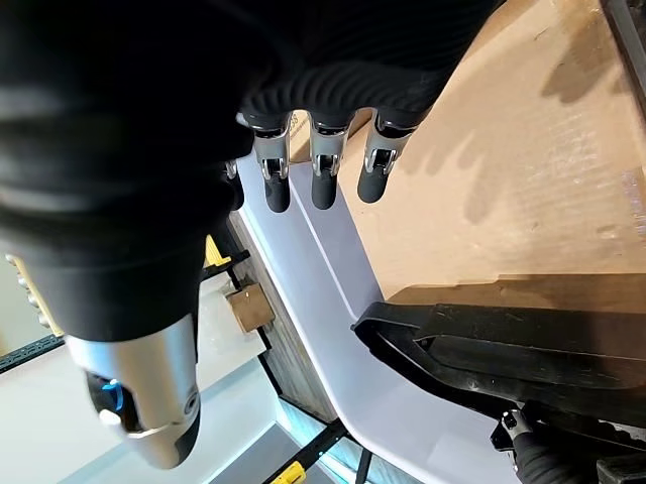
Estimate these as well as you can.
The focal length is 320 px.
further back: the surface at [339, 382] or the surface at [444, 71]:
the surface at [339, 382]
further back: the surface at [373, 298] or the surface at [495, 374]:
the surface at [373, 298]
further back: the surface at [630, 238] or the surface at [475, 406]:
the surface at [475, 406]
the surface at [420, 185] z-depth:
12.2 inches
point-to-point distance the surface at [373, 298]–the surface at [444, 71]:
15.2 inches
